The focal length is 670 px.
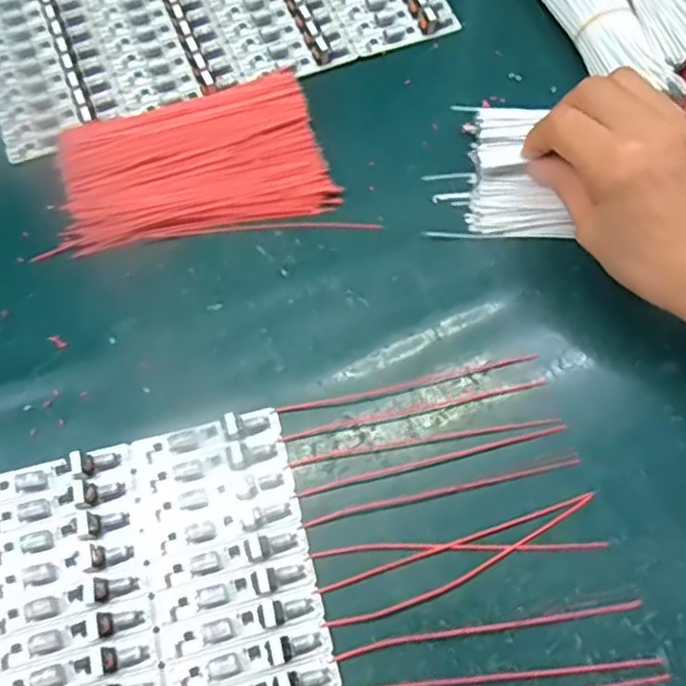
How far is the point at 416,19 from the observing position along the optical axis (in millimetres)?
438

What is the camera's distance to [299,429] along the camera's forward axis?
340 millimetres

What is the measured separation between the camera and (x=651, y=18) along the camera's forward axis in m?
0.404

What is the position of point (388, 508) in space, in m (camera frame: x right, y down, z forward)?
(0.022, 0.080, 0.325)

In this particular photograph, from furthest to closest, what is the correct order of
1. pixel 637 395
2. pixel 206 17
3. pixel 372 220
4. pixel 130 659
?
pixel 206 17 → pixel 372 220 → pixel 637 395 → pixel 130 659

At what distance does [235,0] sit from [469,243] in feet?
0.761

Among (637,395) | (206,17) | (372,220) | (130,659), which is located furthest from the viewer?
(206,17)

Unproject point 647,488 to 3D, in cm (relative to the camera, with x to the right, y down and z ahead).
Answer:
(15.0, 7.2, 32.9)

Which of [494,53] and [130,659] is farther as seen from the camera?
[494,53]

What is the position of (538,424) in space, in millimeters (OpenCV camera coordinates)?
(99, 42, 338)

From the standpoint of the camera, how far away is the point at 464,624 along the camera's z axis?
0.307 metres

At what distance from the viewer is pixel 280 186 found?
1.288 ft

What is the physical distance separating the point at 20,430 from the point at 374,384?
0.181 m

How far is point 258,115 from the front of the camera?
1.320 ft

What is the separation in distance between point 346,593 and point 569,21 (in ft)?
1.222

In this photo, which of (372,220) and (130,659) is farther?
(372,220)

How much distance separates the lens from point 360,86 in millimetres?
423

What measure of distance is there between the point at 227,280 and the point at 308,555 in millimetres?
155

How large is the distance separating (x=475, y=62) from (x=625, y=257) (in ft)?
0.602

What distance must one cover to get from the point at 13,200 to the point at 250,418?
0.193 meters

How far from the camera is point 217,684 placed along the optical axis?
0.961 feet

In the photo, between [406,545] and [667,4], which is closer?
[406,545]

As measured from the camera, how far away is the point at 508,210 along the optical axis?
38.4cm
